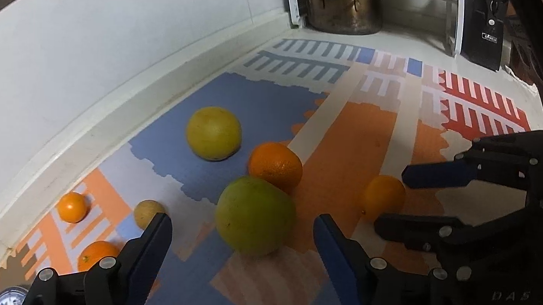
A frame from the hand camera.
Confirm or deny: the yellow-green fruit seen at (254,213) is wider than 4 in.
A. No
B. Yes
A
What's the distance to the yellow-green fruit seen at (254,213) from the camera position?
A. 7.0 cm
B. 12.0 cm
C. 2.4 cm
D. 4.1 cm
B
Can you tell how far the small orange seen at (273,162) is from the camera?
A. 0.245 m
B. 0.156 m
B
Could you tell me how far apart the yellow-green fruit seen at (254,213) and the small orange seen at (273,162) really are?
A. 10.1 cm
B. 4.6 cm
B
